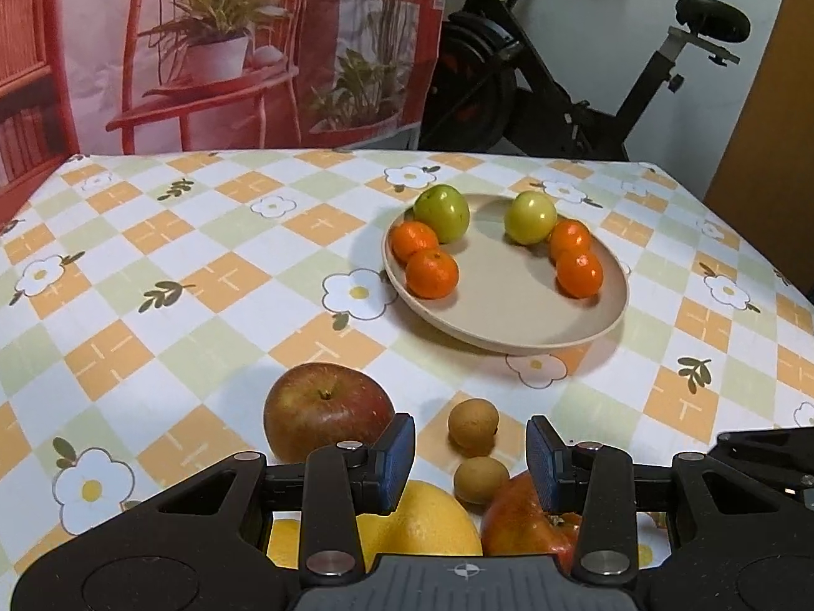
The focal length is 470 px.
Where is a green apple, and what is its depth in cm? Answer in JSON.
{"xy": [440, 207], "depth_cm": 36.5}
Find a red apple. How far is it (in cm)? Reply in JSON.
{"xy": [319, 404], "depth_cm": 19.4}
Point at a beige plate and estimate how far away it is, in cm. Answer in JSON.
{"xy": [506, 306], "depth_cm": 35.0}
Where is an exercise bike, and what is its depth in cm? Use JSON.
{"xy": [478, 105], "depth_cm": 136.0}
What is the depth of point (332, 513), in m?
0.075
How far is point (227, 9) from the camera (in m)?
0.659
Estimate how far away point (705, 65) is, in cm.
116.1
